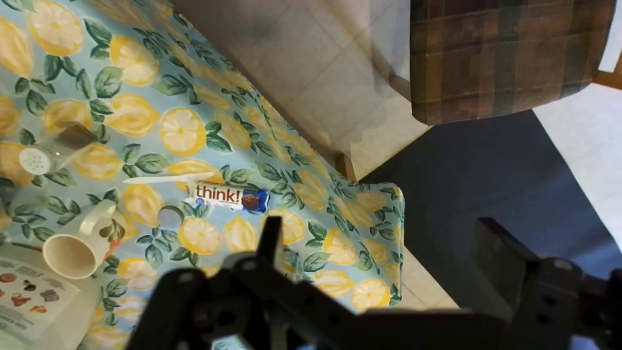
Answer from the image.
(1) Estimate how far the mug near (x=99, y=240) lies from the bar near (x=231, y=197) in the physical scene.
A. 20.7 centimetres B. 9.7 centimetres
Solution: A
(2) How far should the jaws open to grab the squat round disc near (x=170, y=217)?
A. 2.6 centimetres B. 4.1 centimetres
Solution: B
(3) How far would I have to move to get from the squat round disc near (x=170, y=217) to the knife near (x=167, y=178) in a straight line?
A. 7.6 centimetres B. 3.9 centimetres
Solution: A
